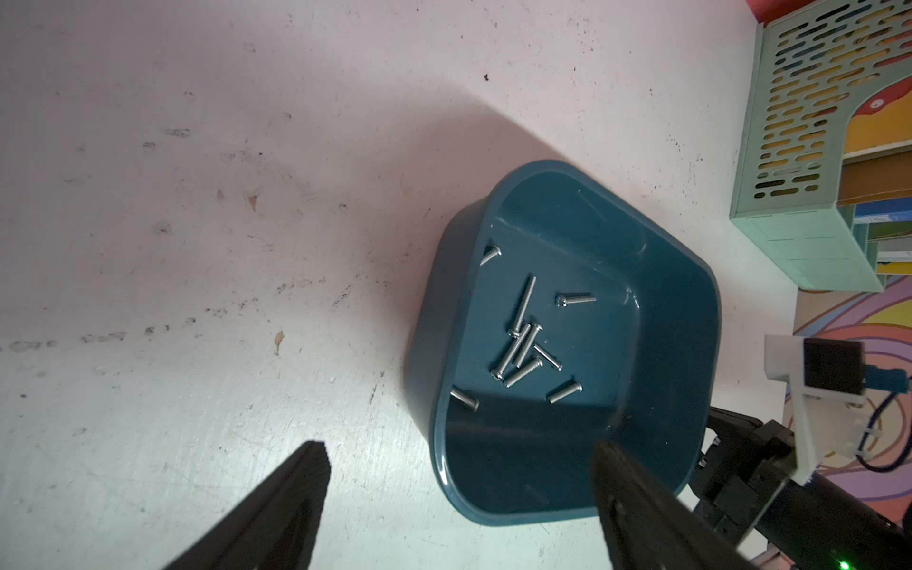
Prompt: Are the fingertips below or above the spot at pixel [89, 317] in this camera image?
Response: below

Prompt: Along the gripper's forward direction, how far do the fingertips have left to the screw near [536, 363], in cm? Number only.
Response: 12.0

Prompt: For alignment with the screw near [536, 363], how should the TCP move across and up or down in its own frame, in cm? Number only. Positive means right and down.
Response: (5.9, 6.8)

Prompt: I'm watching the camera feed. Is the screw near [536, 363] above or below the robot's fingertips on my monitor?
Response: above

